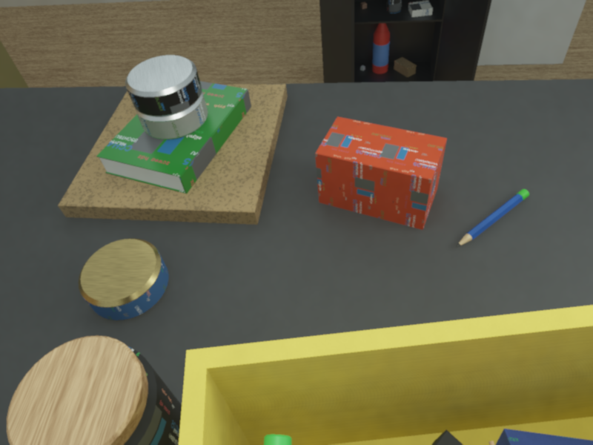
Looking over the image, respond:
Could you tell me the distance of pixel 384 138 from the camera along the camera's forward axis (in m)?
0.507

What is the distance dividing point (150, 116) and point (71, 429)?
379 mm

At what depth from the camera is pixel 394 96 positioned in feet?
2.249

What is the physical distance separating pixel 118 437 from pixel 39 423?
0.048 m

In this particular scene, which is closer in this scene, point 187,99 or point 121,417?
point 121,417

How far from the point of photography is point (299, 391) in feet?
0.962

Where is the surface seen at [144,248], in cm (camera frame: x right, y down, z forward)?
(-16.0, 2.7, 49.5)

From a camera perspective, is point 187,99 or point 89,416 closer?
point 89,416

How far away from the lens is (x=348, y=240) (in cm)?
52.1

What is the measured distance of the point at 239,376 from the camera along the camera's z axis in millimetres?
270

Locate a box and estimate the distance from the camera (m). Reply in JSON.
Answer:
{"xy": [379, 170], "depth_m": 0.482}

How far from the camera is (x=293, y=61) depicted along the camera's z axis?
2.495 m

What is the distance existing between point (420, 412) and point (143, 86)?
0.442 metres

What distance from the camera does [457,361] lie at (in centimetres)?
27.7

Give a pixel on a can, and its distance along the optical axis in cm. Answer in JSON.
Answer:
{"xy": [164, 86], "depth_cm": 53.5}

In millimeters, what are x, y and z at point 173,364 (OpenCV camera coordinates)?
(-117, 134, 445)

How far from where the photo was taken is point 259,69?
247.3 cm

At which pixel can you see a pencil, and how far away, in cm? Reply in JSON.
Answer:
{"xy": [494, 216], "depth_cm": 51.2}

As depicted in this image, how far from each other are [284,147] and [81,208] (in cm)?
26.6

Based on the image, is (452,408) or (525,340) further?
(452,408)
